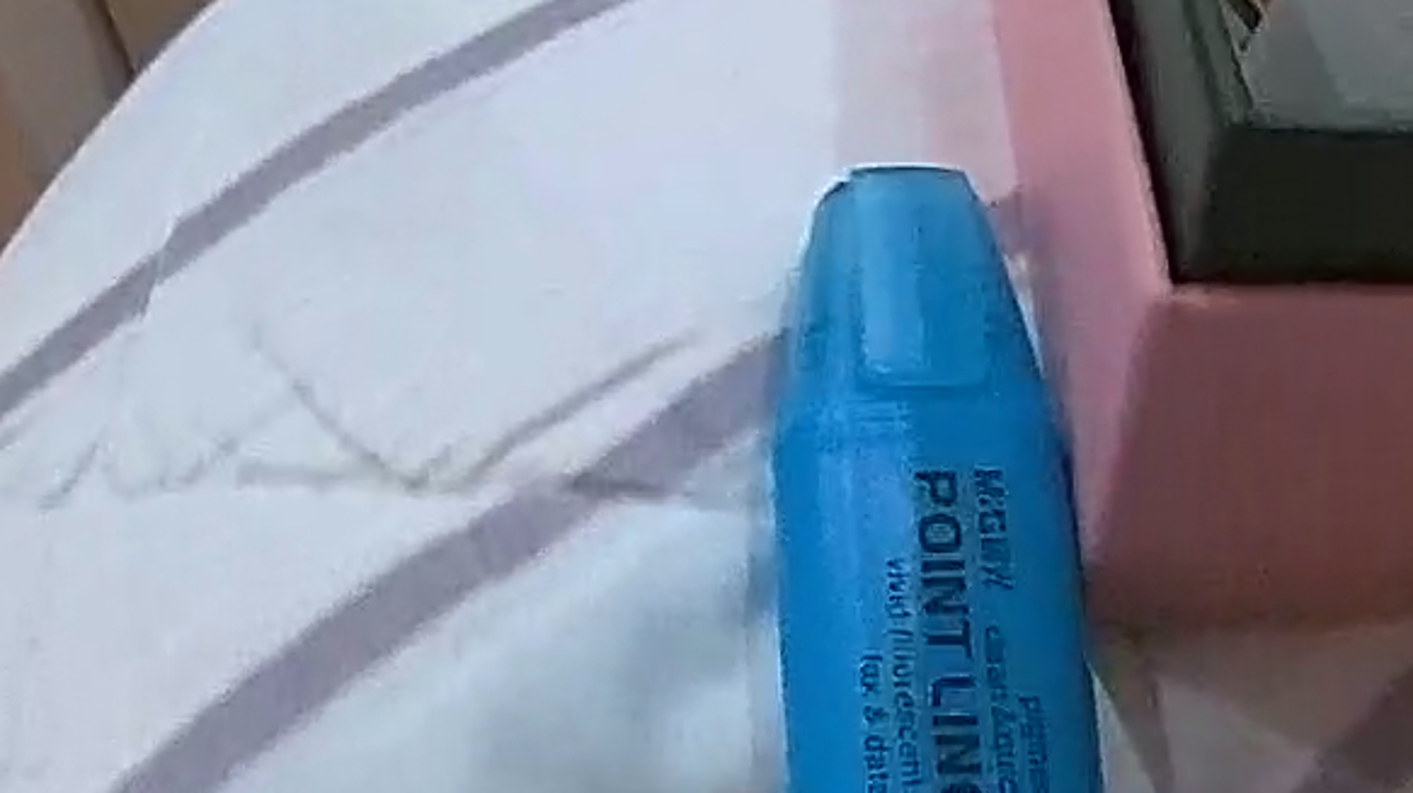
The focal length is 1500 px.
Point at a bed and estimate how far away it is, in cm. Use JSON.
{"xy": [294, 437], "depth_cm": 14.2}
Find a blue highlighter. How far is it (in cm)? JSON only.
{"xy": [936, 680], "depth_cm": 11.2}
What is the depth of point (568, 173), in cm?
16.5
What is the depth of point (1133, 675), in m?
0.132
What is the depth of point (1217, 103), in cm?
9.2
